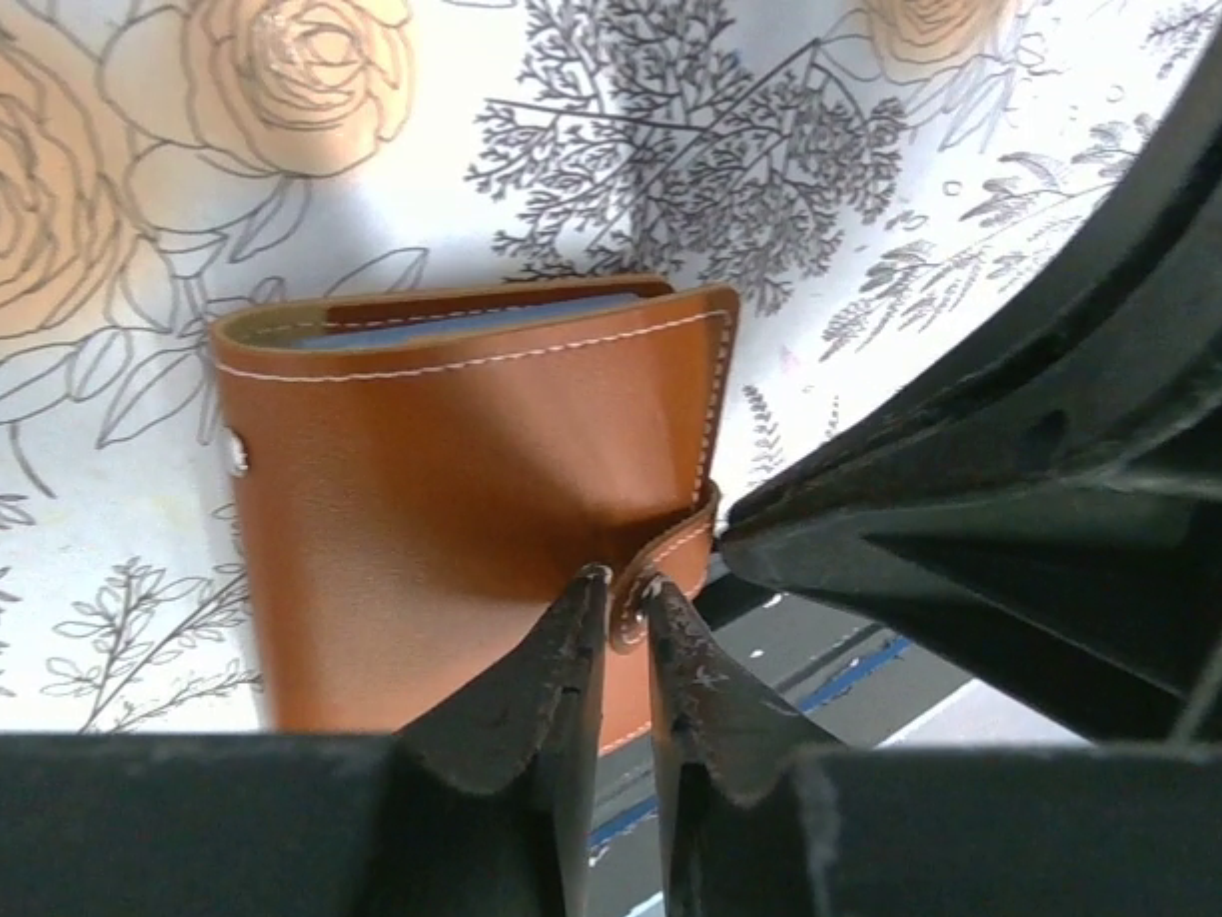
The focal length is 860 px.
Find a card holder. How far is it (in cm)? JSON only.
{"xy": [474, 458], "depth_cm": 12.4}
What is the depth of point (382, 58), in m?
0.104
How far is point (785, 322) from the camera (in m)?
0.169
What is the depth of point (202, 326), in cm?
11.1
